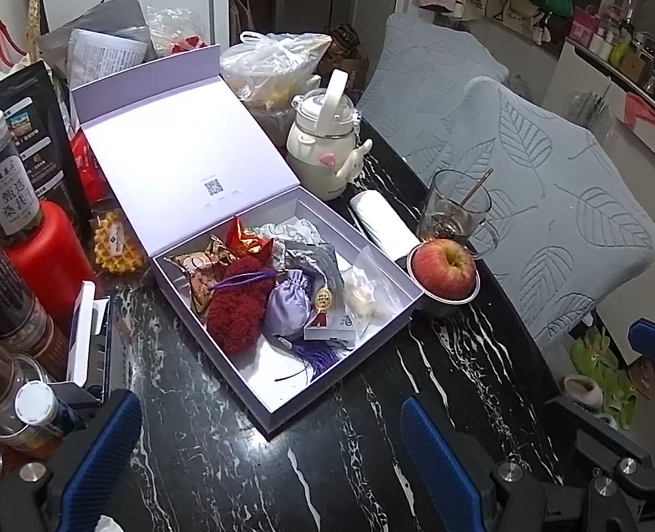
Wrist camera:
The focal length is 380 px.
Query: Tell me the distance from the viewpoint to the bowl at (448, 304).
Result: 0.422 m.
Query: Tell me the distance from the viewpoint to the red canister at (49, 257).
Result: 0.278 m.
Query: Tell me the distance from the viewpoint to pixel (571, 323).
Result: 0.532 m.
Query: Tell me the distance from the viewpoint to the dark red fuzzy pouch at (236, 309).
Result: 0.361 m.
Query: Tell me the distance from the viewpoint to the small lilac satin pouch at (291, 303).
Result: 0.390 m.
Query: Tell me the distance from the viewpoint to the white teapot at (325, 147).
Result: 0.492 m.
